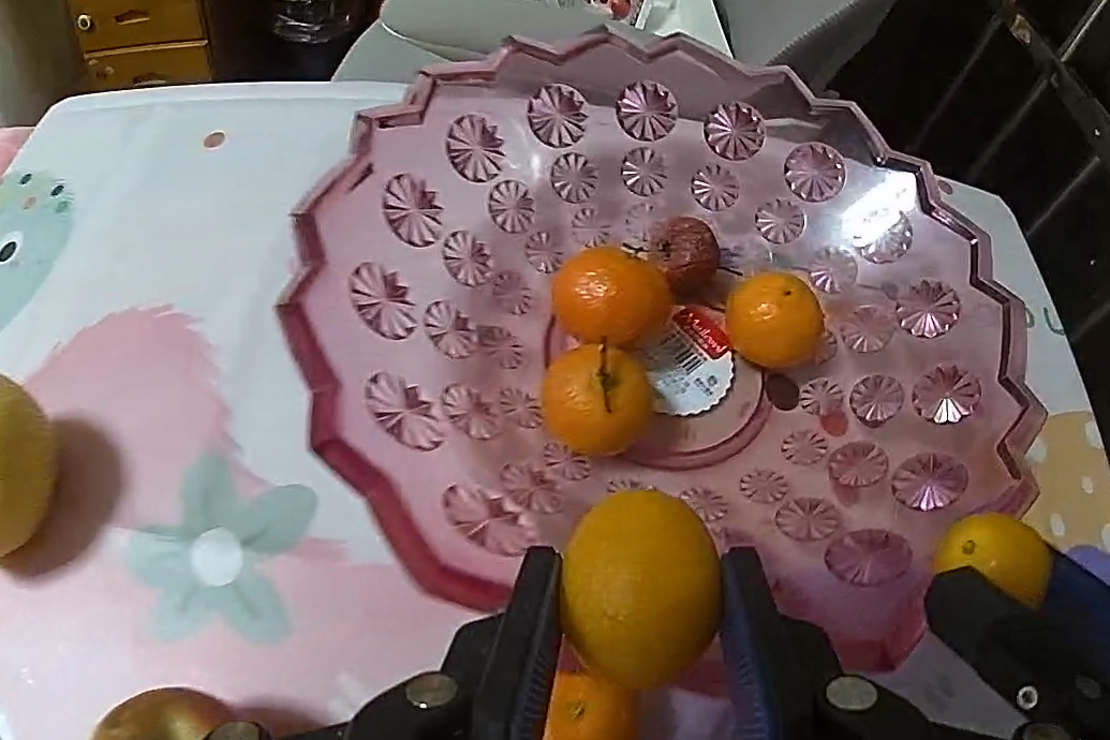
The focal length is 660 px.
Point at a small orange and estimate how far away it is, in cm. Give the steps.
Position in the image: (608, 297)
Opposite edges: (551, 296), (670, 296)
Span in the image = 670 - 551 = 119 px
Actual span ≈ 4.4 cm
Distance = focal length * actual span / span in the image = 660 * 4.4 / 119 = 24.4 cm
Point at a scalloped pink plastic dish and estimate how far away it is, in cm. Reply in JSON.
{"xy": [513, 161], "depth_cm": 26.1}
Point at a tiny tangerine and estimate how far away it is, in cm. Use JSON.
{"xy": [989, 544], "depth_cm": 14.0}
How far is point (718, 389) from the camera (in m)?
0.267
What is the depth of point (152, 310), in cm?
22.9
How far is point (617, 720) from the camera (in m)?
0.174
